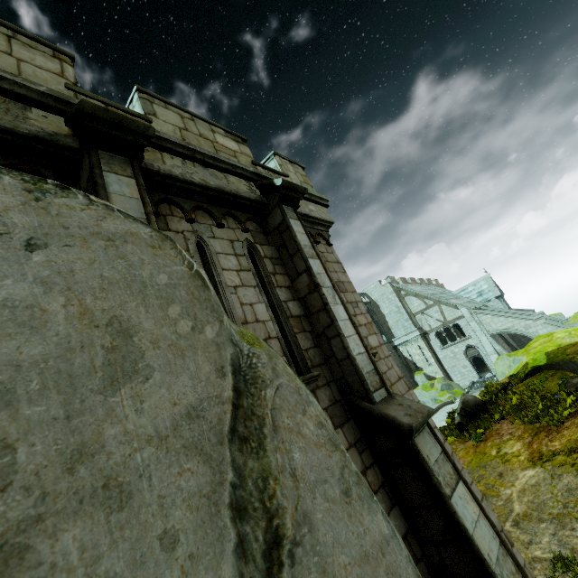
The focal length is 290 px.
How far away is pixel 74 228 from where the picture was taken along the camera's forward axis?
1.34 m

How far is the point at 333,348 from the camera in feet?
15.3

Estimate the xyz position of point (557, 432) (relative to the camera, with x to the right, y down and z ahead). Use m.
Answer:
(8.20, 4.37, 8.82)

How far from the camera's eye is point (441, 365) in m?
31.4

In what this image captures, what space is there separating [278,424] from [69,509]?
2.84ft

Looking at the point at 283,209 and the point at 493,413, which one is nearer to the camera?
the point at 283,209

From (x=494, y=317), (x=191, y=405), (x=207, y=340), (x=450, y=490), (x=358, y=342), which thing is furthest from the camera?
(x=494, y=317)

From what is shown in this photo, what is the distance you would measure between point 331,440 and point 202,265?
3.12m

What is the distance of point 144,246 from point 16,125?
2.99m

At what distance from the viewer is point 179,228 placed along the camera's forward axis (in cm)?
418

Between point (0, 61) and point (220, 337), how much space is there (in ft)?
15.0

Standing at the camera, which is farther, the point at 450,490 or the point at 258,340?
the point at 450,490

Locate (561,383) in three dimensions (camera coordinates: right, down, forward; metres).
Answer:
(9.44, 3.27, 10.02)

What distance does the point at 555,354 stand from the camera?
11461mm

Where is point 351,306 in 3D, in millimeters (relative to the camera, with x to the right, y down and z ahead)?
(1365, 383, 6285)

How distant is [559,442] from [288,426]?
11259 millimetres

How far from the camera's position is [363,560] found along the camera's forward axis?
1346mm

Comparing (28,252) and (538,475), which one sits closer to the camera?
(28,252)

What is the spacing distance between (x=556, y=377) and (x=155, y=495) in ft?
47.0

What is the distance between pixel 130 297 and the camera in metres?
1.35

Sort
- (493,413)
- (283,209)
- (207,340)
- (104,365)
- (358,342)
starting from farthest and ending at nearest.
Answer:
(493,413), (283,209), (358,342), (207,340), (104,365)

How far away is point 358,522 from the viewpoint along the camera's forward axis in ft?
4.80

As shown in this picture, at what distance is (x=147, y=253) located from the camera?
154 cm
